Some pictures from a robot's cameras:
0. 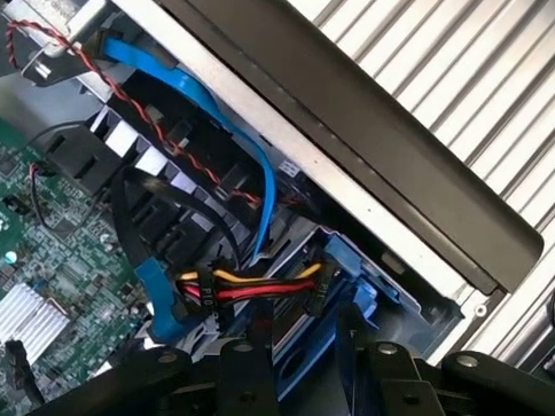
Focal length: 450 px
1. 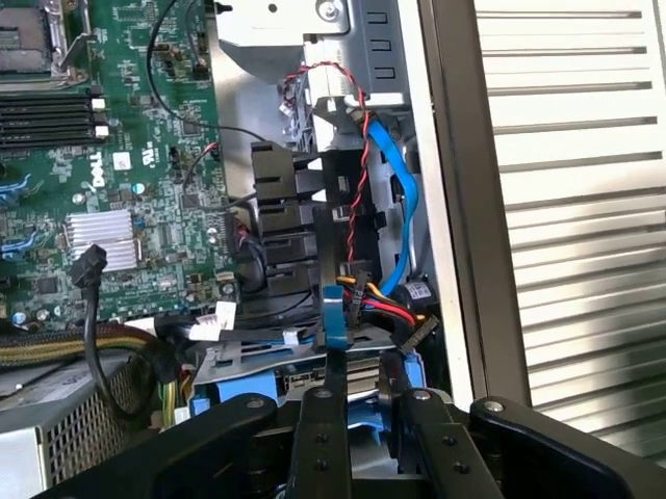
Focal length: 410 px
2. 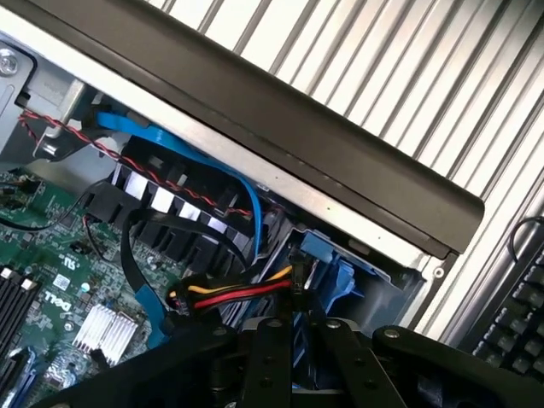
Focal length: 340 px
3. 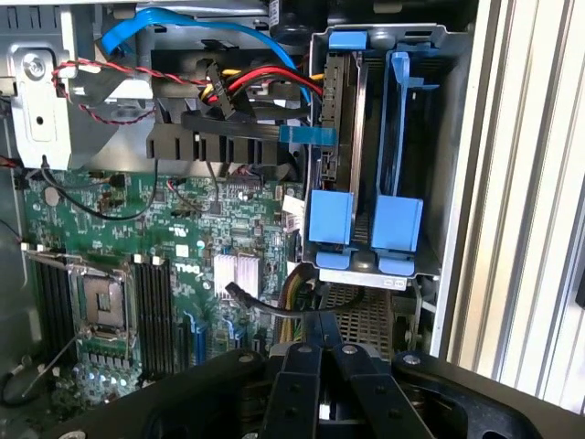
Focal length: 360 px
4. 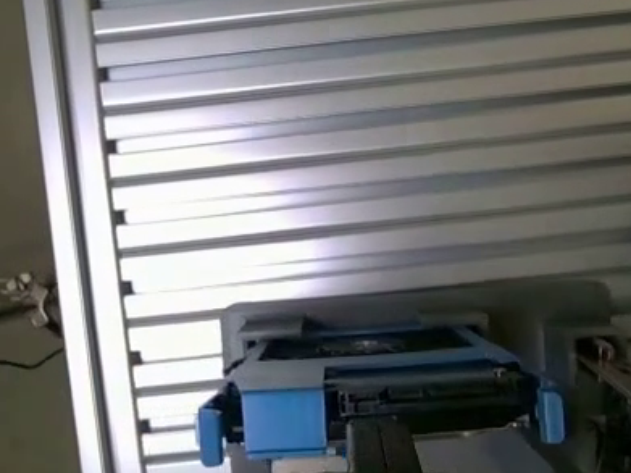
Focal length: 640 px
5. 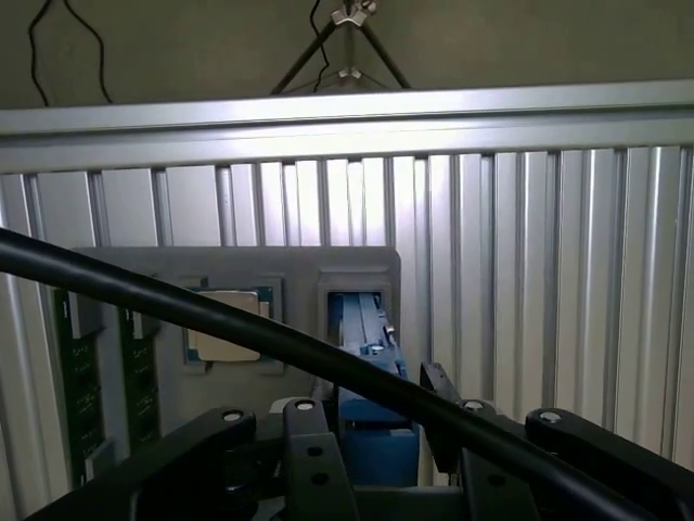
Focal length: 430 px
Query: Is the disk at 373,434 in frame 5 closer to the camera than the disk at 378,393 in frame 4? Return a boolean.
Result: true
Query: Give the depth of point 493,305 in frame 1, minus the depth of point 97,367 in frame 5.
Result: -2.1 in
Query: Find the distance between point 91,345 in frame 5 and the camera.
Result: 10.1 in
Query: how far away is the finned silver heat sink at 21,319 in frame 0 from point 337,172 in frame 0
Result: 10.1 in
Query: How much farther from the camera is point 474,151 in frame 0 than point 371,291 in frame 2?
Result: 5.9 in
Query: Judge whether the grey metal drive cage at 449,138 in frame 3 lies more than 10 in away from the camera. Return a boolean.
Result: false
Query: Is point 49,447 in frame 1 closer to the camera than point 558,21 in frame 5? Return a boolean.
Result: true
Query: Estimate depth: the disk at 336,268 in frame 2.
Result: 8.1 in
